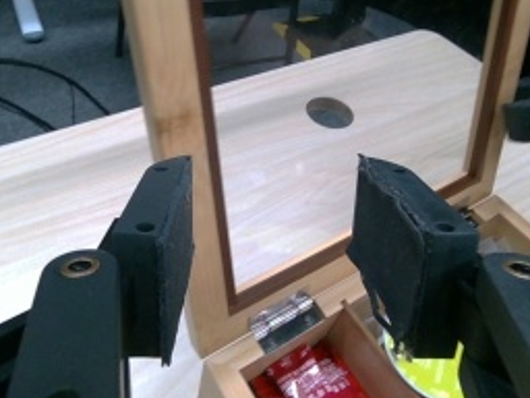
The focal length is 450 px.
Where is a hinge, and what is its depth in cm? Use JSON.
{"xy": [295, 314], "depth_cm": 23.3}
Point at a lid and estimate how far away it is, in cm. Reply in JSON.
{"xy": [276, 164], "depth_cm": 20.2}
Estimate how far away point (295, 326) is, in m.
0.23
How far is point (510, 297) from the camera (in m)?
0.06
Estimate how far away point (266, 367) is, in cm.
23.5
